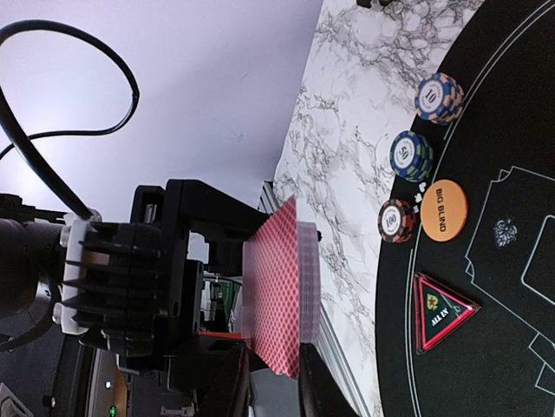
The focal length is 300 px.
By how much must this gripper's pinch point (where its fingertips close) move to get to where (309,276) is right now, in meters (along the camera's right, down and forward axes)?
(0.014, -0.025, 0.019)

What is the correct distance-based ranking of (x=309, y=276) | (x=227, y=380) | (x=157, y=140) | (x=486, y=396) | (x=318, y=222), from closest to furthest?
(x=227, y=380), (x=309, y=276), (x=486, y=396), (x=318, y=222), (x=157, y=140)

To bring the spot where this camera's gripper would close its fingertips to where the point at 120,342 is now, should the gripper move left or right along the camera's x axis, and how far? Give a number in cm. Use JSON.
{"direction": "left", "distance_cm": 3.7}

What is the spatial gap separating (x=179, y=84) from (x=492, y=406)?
2.197 feet

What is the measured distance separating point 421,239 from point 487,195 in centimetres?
7.5

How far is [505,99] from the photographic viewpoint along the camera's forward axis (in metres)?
0.156

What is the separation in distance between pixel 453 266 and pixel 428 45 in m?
0.203

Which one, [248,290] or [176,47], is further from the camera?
[176,47]

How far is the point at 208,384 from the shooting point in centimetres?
13.3

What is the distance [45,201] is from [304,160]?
68.9cm

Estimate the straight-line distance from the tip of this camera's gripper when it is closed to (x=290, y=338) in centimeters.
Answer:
1.2

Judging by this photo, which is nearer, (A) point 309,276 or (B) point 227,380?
(B) point 227,380

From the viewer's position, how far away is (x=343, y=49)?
393mm

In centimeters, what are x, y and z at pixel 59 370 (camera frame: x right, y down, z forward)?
(-325.7, 253.3, 333.8)

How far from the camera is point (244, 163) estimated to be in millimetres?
705

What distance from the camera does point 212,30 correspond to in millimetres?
510

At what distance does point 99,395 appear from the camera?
3533mm

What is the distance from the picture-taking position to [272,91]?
0.609 m

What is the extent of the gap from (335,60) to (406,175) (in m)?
0.273

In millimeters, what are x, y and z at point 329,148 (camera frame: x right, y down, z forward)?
(85, -82, 422)

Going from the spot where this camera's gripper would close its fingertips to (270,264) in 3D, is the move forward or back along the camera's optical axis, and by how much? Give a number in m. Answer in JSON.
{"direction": "forward", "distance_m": 0.035}

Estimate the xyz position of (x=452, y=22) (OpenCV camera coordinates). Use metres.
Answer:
(0.163, -0.165, 0.199)

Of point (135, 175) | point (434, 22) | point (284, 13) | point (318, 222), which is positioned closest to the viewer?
point (434, 22)

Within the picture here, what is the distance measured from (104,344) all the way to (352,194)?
0.326 m

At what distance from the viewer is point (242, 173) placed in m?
0.720

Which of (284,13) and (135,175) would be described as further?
(135,175)

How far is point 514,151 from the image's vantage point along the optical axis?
0.496 ft
